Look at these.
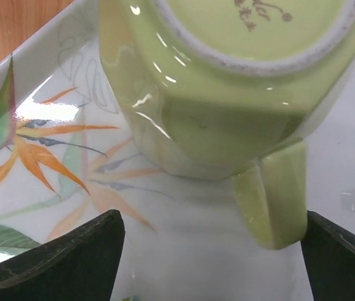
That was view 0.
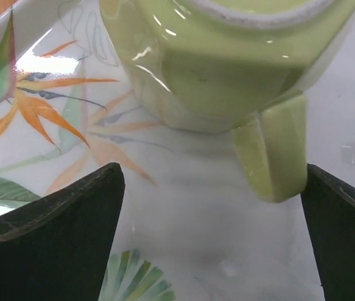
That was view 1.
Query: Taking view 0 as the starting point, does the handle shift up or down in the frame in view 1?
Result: Up.
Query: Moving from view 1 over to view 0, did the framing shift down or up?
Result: Up.
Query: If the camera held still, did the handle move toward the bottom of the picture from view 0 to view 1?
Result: No.
